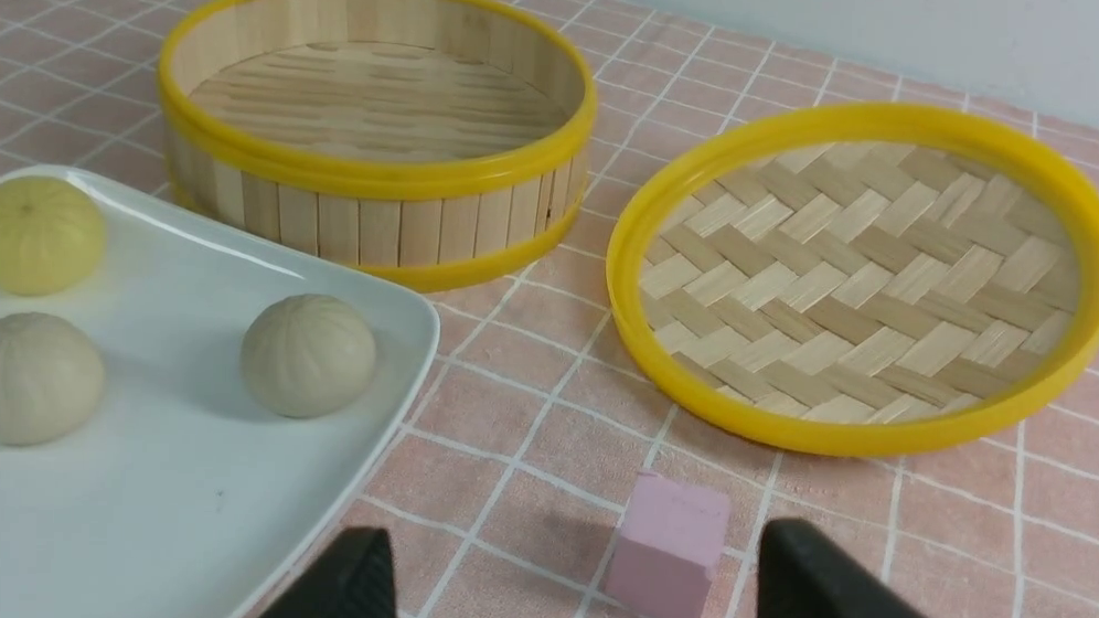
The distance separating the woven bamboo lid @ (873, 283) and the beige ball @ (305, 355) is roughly 27.1 centimetres.
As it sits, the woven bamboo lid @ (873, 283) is 6.2 centimetres tall.
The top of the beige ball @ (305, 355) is 4.4 centimetres above the table.
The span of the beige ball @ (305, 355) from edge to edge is 5.1 centimetres.
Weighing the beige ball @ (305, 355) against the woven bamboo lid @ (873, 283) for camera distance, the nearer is the beige ball.
